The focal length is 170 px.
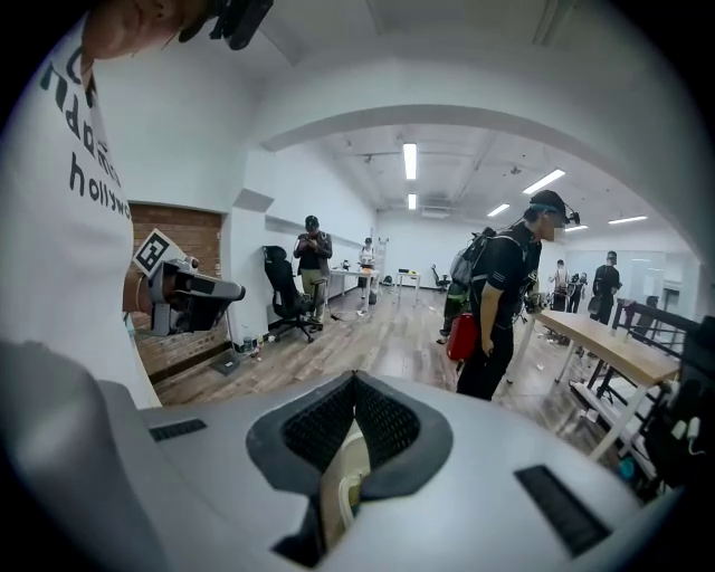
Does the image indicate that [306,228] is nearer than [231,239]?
No

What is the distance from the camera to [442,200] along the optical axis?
5.10 metres

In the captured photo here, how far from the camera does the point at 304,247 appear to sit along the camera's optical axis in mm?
2087

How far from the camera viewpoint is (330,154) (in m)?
2.82

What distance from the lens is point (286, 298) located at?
5.986ft

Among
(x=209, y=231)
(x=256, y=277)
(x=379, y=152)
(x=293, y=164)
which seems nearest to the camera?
(x=209, y=231)

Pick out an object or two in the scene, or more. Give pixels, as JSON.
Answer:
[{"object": "cream bin", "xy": [341, 484]}]

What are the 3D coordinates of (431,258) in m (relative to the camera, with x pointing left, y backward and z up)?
(-2.827, -5.886, 1.129)

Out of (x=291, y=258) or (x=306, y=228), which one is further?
(x=291, y=258)

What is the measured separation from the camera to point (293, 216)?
225.0 cm

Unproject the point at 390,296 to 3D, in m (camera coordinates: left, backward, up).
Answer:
(-1.018, -4.840, -0.220)

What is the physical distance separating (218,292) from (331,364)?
5.114ft

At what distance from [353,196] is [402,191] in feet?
5.95

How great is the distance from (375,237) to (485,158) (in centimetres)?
437.2

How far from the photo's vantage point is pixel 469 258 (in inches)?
38.73

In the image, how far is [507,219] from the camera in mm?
4343

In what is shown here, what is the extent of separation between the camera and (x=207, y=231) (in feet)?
4.09

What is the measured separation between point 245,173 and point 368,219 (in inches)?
181.13
